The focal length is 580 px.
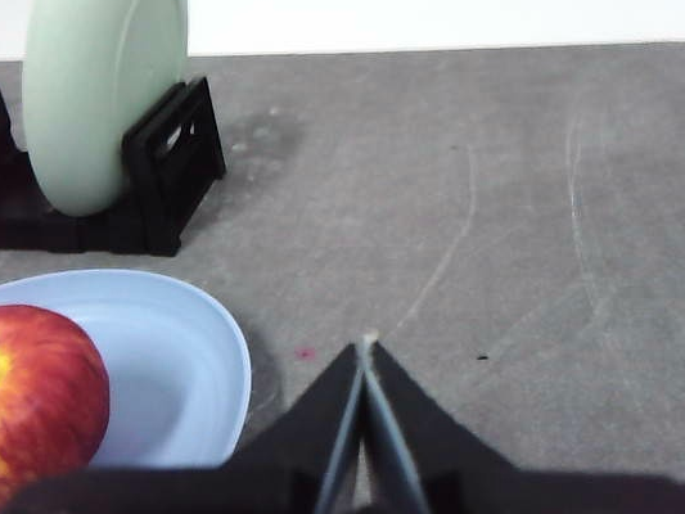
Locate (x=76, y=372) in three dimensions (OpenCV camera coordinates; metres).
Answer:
(-0.096, 0.041, 0.215)

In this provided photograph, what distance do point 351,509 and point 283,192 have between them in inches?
13.72

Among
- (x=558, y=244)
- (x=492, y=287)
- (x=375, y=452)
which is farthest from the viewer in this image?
(x=558, y=244)

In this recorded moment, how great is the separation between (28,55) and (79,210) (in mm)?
101

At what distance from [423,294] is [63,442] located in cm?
19.3

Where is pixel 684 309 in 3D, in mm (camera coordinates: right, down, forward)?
(182, 28, 304)

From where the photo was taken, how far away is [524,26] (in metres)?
0.673

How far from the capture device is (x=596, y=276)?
13.03 inches

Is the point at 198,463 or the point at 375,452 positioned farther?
the point at 198,463

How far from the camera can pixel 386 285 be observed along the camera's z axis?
33.9 centimetres

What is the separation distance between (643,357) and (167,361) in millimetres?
236

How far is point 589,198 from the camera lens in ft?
1.311

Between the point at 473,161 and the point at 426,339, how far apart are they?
20.5 cm

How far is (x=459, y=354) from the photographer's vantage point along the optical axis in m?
0.291

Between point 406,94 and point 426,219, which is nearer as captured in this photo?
point 426,219

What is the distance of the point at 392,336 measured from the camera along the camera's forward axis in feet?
1.000

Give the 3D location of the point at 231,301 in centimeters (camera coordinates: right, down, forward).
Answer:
(-6.4, 2.6, 33.9)

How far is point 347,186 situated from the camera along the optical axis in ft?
1.434

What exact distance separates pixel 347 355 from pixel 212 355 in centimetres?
18.1

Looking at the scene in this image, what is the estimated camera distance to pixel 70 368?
8.42 inches

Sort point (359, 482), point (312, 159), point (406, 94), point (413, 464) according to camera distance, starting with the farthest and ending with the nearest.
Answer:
point (406, 94) > point (312, 159) > point (359, 482) > point (413, 464)

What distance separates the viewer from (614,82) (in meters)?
0.575

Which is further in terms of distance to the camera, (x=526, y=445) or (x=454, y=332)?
(x=454, y=332)
